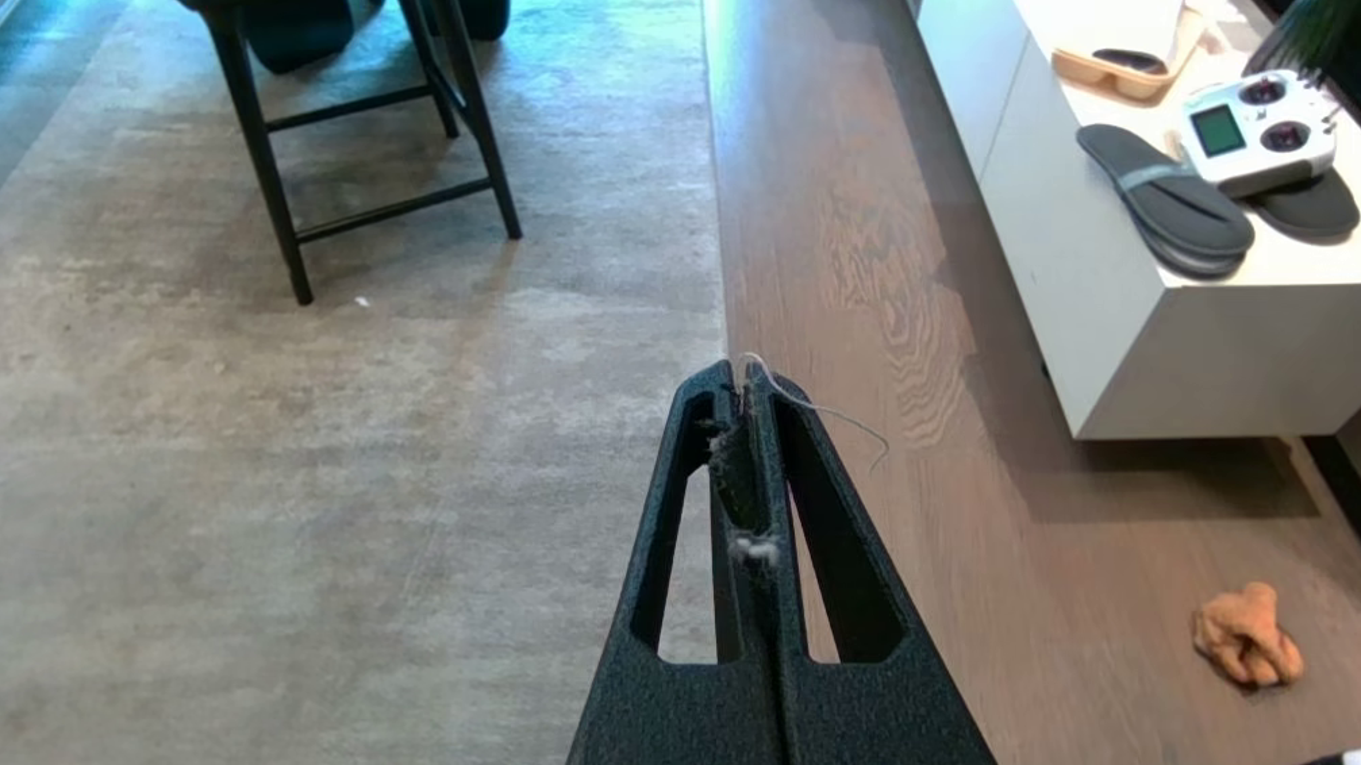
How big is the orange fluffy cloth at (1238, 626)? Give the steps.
Actual size: about 12.1 cm
Opposite edges: (1225, 593), (1262, 686)
Size in pixels = sqrt((1262 - 1225)^2 + (686 - 593)^2) = 100 px
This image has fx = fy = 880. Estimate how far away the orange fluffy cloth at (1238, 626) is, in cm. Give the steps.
Depth = focal length * actual size / size in pixels = 880 * 12.1 / 100 = 106.5 cm
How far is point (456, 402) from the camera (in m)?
1.43
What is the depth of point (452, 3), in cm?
133.6
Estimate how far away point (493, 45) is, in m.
2.08
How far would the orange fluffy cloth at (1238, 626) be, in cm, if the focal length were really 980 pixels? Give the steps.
Depth = focal length * actual size / size in pixels = 980 * 12.1 / 100 = 118.6 cm
